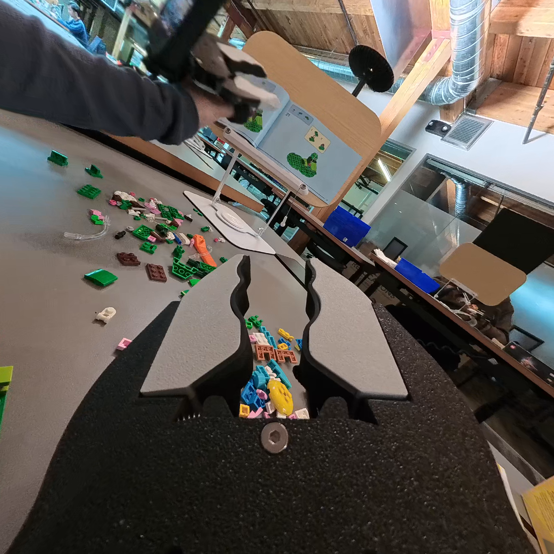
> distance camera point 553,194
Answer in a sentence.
Seen from the camera, point 553,194 lies at a depth of 2678 mm.
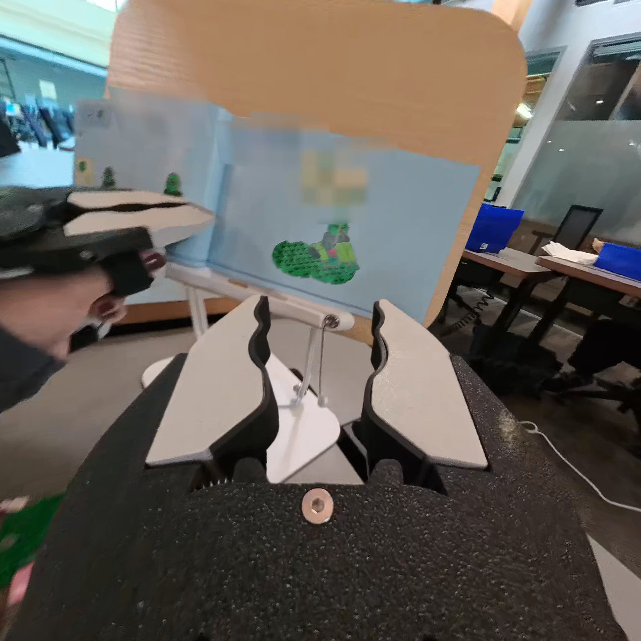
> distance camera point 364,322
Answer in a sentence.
Seen from the camera, point 364,322 lies at a depth of 222 mm.
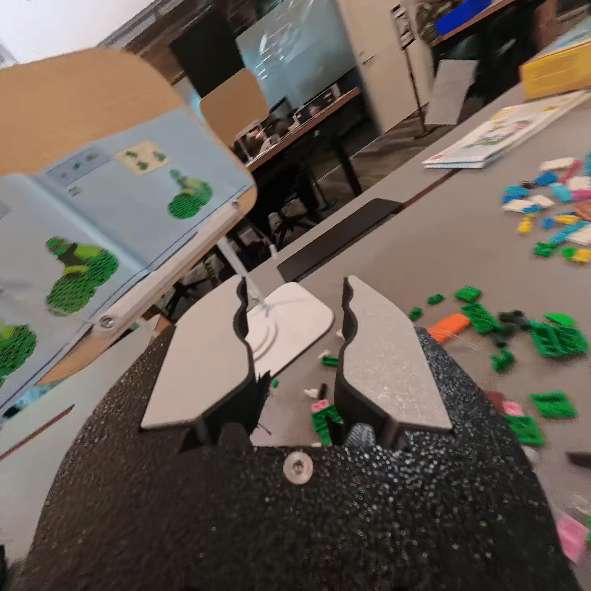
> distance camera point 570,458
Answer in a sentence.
Seen from the camera, point 570,458 lies at a depth of 137 mm.
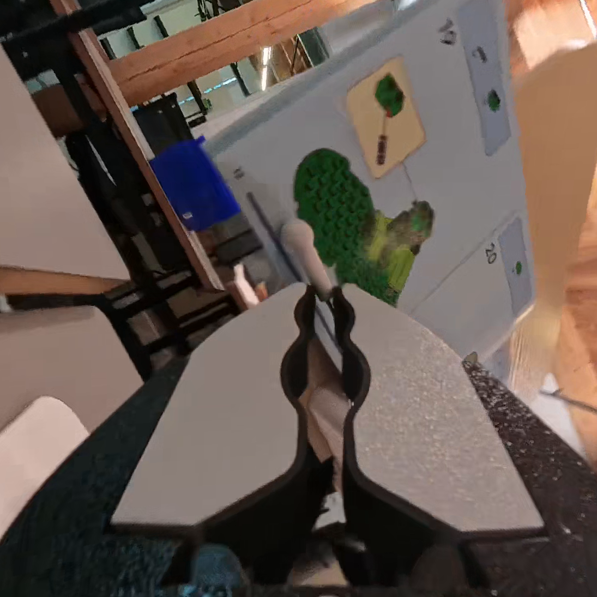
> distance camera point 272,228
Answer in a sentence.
Seen from the camera, point 272,228 lies at a depth of 136 mm.
